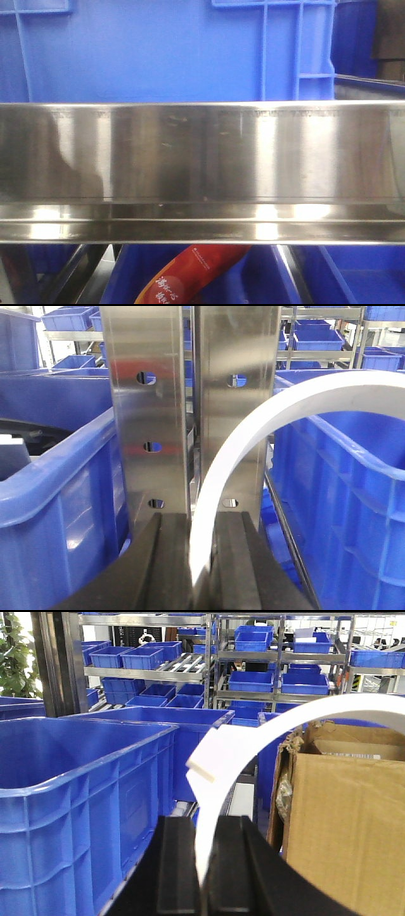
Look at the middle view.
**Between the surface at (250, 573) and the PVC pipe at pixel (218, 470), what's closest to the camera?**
The surface at (250, 573) is the nearer one.

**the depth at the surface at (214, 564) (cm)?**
It's 8.4 centimetres away.

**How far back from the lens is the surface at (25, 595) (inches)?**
About 7.0 inches.

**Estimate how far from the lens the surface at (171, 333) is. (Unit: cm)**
I'd estimate 17.9 centimetres.

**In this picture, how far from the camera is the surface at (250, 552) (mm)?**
Roughly 85 millimetres.

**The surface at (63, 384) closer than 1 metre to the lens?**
Yes

